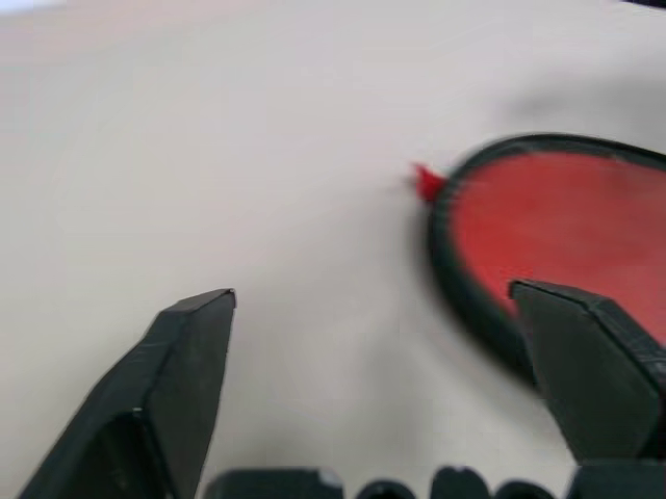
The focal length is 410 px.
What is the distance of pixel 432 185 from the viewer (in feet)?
0.722

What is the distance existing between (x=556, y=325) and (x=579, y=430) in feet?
0.066

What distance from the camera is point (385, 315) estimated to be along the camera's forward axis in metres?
0.174

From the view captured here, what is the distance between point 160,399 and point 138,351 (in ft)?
0.034

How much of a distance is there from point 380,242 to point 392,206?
1.06 inches

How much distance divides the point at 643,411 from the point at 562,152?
0.708ft

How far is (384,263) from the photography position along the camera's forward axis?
0.631 feet

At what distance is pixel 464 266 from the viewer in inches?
6.91

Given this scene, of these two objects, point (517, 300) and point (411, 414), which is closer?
point (517, 300)

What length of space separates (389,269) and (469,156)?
90 millimetres

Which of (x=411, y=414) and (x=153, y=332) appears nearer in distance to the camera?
(x=153, y=332)

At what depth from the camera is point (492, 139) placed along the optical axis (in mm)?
261

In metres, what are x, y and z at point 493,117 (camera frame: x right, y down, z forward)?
(0.112, -0.092, 0.279)

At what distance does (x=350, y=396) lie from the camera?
5.77 inches

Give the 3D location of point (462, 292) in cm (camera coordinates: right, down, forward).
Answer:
(5.5, 1.7, 17.0)

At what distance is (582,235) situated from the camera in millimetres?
197

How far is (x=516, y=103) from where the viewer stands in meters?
0.293

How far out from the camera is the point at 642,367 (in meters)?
0.061

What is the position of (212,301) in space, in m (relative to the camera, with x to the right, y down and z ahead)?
(-0.025, 0.011, 0.088)

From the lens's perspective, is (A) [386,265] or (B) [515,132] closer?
(A) [386,265]

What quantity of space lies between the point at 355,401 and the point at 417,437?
0.024m

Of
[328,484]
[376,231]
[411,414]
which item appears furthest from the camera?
[376,231]

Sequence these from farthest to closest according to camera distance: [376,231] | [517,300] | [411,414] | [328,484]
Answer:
[376,231]
[411,414]
[517,300]
[328,484]
